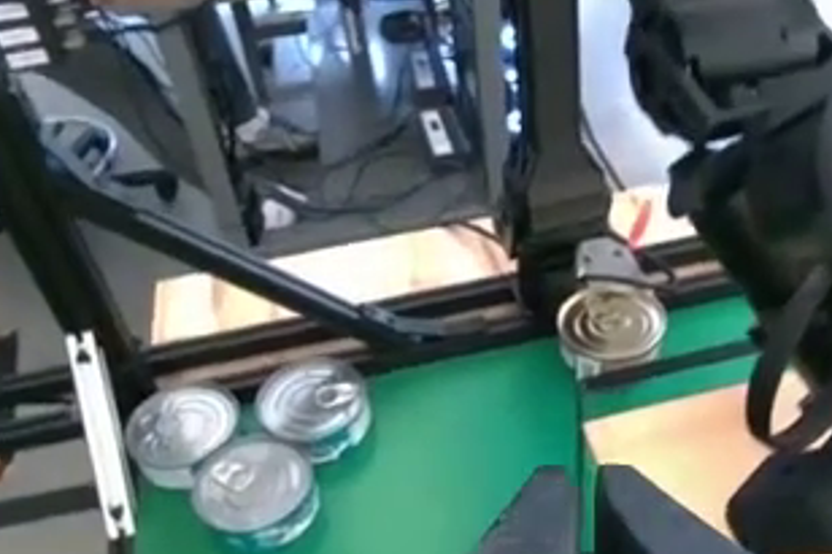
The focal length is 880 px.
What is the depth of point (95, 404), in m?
0.655
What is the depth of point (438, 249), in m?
0.862
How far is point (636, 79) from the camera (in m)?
0.381
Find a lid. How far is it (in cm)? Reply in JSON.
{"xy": [255, 479], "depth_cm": 63.8}
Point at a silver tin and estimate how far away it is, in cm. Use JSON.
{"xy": [182, 425], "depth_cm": 68.0}
